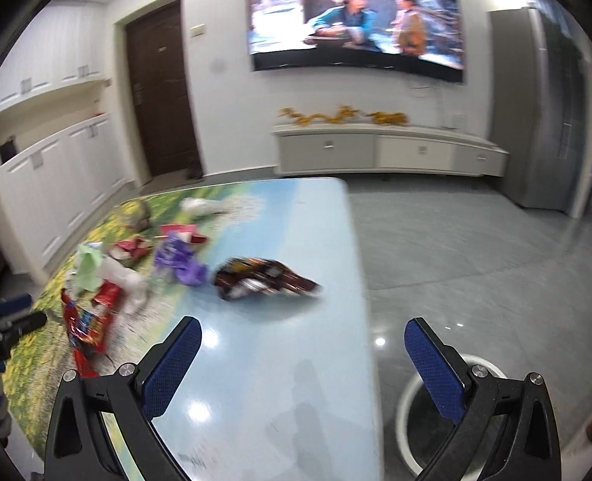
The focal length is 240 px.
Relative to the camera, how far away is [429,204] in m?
1.129

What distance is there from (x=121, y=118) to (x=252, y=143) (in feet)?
4.671

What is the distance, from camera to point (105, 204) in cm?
172.4

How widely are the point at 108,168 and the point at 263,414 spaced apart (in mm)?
2540

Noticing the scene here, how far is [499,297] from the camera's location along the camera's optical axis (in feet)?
1.982

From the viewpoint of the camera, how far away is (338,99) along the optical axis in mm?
1428

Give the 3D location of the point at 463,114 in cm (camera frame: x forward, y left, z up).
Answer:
(129.8, -127.3, 99.1)

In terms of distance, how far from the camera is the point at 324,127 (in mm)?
1354

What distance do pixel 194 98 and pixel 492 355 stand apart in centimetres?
226.6

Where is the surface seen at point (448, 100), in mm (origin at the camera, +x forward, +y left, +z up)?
(1272, -1116, 1060)

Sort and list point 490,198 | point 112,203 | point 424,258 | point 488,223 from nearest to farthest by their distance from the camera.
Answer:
point 424,258
point 488,223
point 490,198
point 112,203

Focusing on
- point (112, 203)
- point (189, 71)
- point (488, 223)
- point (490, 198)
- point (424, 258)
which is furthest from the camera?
point (112, 203)

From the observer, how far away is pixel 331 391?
0.191 m

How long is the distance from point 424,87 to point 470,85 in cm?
42.7

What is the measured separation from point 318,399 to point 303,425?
0.100 ft

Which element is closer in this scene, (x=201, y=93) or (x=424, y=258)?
(x=424, y=258)

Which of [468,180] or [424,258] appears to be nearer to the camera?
[424,258]

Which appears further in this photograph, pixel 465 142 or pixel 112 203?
pixel 112 203

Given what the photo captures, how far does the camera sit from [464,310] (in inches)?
23.63

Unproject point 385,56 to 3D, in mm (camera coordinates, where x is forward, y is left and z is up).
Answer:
(1147, -579, 1226)

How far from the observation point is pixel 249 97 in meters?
1.490

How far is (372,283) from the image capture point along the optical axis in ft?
2.451

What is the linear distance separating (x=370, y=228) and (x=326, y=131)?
716 millimetres
